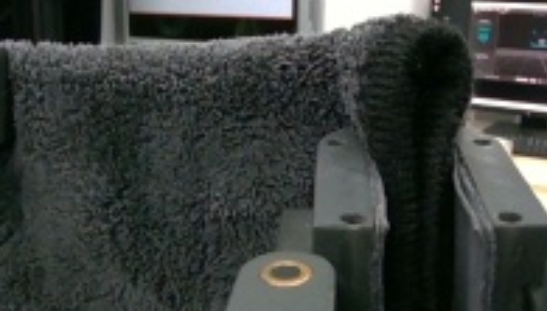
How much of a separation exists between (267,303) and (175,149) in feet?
0.24

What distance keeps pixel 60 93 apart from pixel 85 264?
4.0 cm

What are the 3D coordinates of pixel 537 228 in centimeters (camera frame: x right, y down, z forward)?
(3.3, 0.9, 7.3)

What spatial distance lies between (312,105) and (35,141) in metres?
0.08

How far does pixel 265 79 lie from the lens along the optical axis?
0.392 feet

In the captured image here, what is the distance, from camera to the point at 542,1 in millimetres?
1512

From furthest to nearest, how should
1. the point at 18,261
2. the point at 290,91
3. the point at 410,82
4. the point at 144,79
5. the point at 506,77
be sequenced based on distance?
the point at 506,77 > the point at 18,261 > the point at 144,79 > the point at 290,91 > the point at 410,82

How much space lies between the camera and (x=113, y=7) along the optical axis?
1.66 meters

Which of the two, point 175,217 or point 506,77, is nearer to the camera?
point 175,217

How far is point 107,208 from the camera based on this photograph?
0.14m

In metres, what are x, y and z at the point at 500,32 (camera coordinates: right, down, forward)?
(0.621, -0.337, 1.593)

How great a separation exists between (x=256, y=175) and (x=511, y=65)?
1.63m

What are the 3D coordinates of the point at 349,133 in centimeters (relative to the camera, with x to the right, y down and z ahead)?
(1.3, -0.4, 10.5)

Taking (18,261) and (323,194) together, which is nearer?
(323,194)

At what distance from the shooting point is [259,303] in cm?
6.5

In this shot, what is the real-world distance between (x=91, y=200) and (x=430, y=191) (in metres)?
0.09

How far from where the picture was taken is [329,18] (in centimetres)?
138.3

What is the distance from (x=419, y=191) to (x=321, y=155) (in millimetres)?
16

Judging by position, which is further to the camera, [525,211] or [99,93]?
[99,93]

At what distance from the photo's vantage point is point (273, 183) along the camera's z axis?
12.1 centimetres

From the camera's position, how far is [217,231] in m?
0.13

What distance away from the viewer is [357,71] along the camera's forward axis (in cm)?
9.2

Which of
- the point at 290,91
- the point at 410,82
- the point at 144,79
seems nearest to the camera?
the point at 410,82
